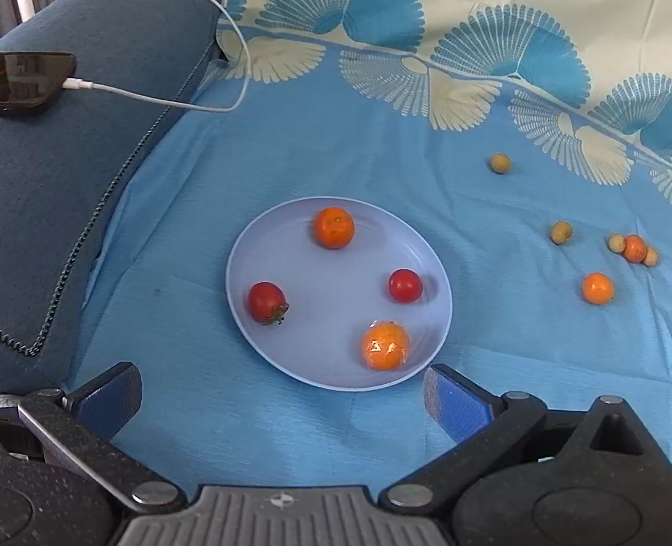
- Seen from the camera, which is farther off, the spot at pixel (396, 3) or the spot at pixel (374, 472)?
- The spot at pixel (396, 3)
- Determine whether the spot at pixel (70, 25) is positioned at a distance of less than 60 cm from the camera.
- Yes
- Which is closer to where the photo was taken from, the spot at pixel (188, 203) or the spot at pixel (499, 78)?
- The spot at pixel (188, 203)
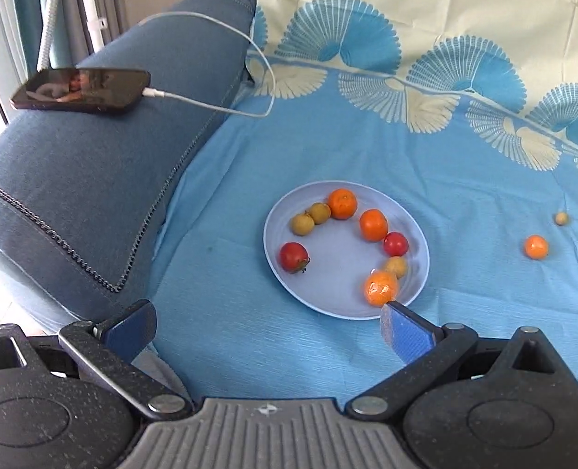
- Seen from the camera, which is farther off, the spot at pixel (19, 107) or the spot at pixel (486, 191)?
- The spot at pixel (486, 191)
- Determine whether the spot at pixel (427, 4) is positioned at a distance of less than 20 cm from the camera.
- No
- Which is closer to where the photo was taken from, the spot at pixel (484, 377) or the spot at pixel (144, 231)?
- The spot at pixel (484, 377)
